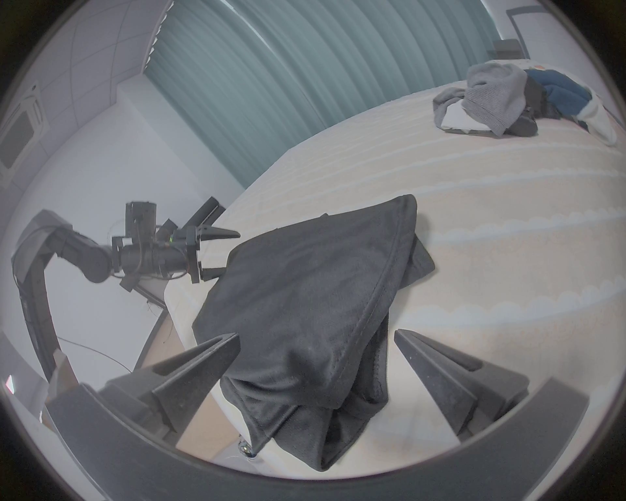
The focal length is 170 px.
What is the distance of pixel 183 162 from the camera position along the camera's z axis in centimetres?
175.0

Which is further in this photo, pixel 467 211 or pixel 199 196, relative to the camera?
pixel 199 196

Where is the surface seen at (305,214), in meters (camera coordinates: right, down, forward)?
(-0.014, -0.067, 0.312)

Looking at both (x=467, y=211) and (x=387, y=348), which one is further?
(x=467, y=211)

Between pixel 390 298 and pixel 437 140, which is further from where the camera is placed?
pixel 437 140

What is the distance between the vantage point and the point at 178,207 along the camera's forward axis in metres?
2.015

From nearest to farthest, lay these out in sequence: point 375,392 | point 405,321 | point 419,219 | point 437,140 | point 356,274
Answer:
point 375,392, point 405,321, point 356,274, point 419,219, point 437,140

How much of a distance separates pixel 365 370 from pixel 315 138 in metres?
1.265

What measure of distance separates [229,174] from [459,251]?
9.199 feet

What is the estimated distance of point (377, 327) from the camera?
0.107m

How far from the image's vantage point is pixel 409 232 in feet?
0.438

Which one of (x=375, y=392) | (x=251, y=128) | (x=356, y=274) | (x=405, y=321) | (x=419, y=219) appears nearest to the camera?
(x=375, y=392)

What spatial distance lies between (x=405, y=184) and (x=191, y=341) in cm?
44.7

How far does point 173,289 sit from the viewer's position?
56.1cm

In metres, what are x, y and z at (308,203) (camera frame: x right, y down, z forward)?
(-0.008, -0.097, 0.338)

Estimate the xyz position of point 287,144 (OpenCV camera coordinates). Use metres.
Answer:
(-0.272, -1.147, 1.640)

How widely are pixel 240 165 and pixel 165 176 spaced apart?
1.145 metres

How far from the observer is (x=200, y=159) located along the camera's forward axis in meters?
1.919

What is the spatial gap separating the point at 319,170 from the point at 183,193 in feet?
8.457

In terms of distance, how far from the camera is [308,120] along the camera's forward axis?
4.450 ft

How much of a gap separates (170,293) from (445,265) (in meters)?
0.845

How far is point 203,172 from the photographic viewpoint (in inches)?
78.13

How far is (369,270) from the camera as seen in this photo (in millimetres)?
135
